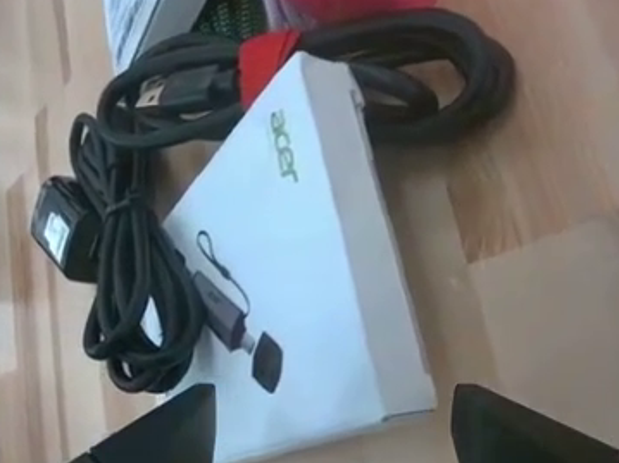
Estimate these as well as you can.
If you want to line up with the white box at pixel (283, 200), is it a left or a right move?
Left.
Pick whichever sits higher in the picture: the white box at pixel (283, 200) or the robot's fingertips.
The white box at pixel (283, 200).
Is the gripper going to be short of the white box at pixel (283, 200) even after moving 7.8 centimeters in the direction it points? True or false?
False.
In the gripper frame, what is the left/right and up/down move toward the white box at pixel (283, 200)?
1.1 centimeters to the left, 3.4 centimeters up.
